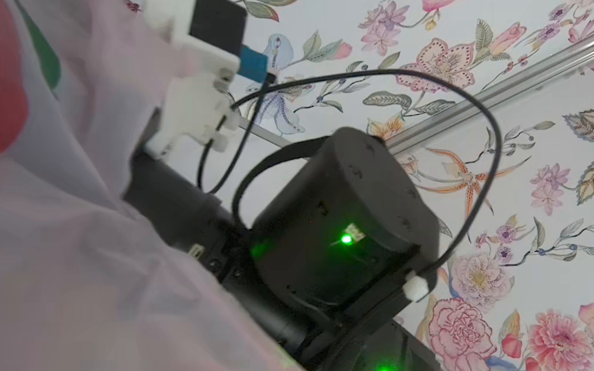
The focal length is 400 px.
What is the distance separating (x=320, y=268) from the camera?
0.16m

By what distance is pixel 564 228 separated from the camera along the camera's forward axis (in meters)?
0.67

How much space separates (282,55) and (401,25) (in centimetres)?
19.1

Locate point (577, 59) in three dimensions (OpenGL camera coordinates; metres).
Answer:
(0.546, 0.237, -0.704)

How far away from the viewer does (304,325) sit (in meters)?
0.19

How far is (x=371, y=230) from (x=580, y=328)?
716 millimetres

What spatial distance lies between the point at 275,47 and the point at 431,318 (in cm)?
56.7

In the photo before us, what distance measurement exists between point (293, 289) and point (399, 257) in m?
0.04

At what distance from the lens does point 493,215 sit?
75.6 cm

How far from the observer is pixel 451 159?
2.746 feet

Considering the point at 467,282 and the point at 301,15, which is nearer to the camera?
the point at 301,15

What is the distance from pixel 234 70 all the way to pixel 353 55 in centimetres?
49.2

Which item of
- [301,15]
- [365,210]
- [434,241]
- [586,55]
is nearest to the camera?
[365,210]

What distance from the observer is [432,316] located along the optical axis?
2.586 ft

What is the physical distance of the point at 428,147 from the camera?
87.5cm

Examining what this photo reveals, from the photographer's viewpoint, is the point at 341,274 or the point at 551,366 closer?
the point at 341,274

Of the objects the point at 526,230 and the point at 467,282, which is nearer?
the point at 526,230

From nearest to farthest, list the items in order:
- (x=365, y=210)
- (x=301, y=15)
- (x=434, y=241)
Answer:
(x=365, y=210), (x=434, y=241), (x=301, y=15)

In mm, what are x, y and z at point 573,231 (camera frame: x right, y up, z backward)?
(522, -77, -657)

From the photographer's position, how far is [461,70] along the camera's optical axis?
736mm

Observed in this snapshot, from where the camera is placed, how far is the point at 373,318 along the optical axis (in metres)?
0.17

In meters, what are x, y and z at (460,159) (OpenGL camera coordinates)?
(0.355, 0.055, -0.824)

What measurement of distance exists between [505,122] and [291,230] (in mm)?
773
